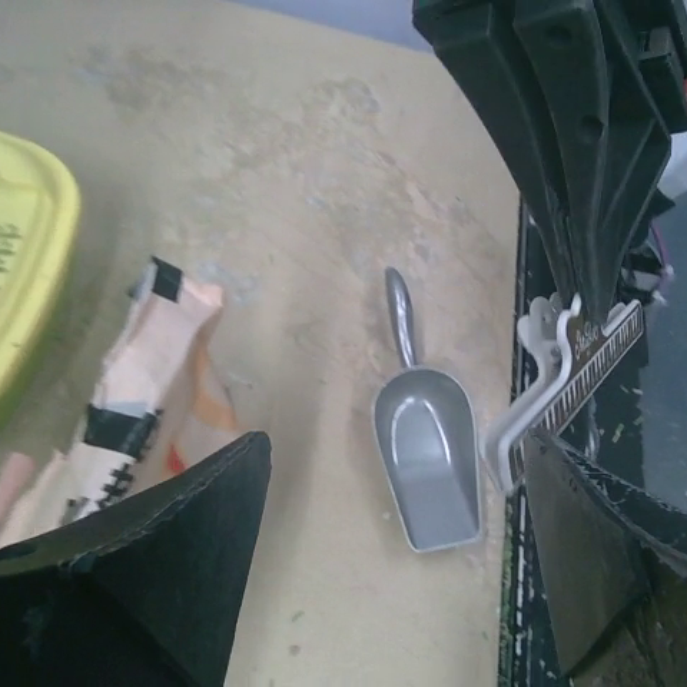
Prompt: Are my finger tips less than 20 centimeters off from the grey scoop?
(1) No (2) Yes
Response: 1

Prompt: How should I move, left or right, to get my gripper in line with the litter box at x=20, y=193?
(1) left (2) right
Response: 1

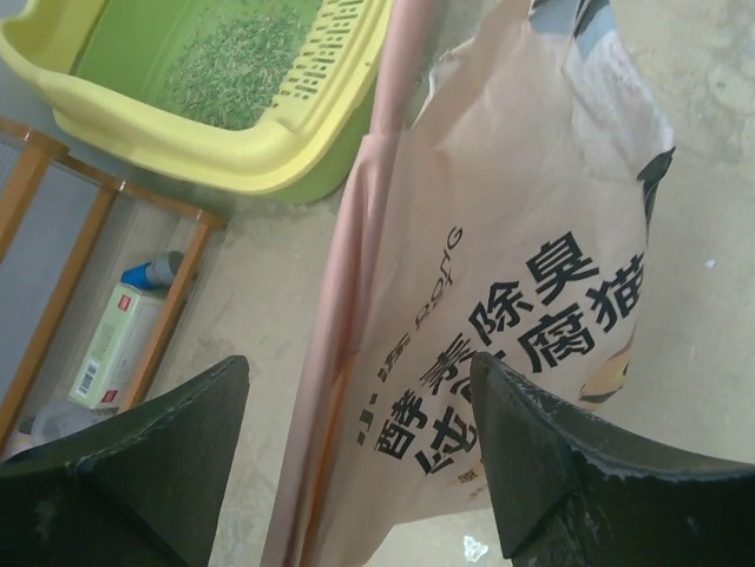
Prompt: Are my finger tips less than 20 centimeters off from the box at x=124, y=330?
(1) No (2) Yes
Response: 1

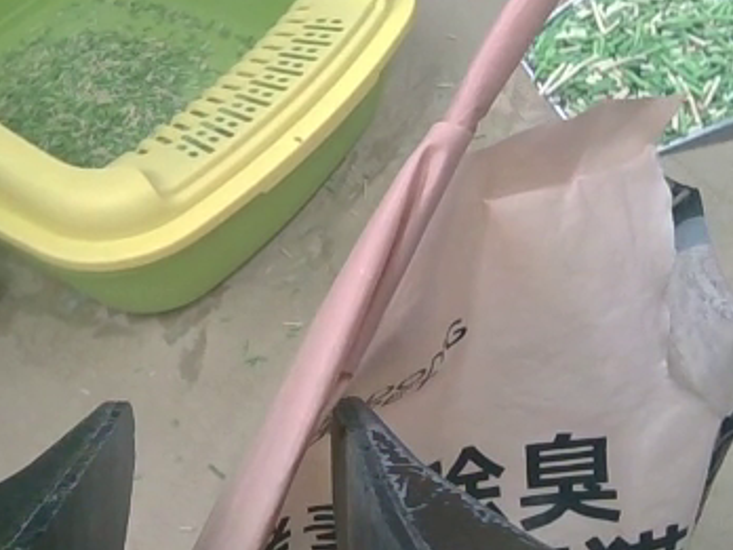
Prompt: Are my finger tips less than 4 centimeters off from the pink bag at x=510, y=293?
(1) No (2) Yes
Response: 1

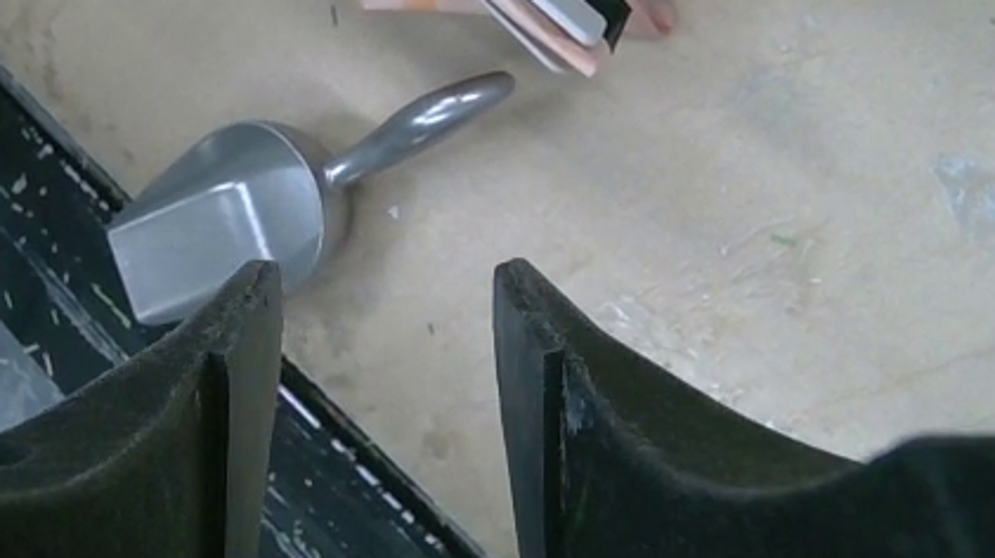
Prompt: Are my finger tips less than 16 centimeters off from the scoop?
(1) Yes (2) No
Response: 2

